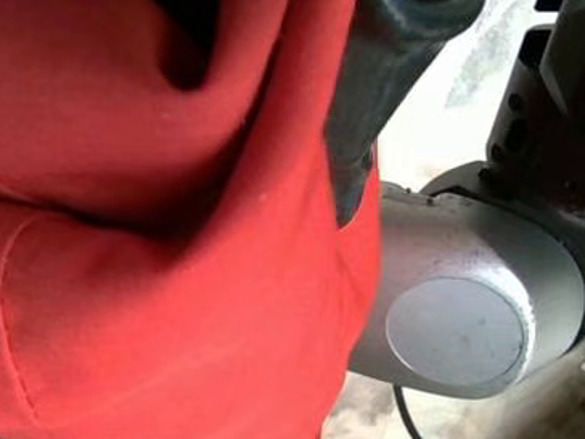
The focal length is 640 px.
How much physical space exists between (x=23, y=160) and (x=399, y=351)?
0.816 feet

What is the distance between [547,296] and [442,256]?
1.78 inches

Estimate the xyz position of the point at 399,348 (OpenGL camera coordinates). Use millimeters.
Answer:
(47, -58, -290)

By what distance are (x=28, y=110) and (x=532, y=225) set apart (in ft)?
0.84

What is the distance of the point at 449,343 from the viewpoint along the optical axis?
0.28 m

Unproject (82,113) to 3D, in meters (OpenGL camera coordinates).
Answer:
(-0.020, 0.010, -0.060)

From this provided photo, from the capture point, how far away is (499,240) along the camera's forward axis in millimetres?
274

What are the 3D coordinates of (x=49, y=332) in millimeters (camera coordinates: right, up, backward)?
(-26, -12, -65)

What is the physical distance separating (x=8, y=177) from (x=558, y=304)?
258mm

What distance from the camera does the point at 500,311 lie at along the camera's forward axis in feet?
0.88

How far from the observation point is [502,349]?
0.28 meters

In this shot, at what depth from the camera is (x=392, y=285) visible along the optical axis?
28.0 centimetres

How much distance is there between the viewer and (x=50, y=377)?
0.07 m

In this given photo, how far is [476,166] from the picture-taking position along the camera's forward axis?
32.4cm

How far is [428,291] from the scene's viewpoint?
0.28 m

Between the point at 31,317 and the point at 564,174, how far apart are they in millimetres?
241

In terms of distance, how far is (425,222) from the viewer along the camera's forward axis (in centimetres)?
28.0
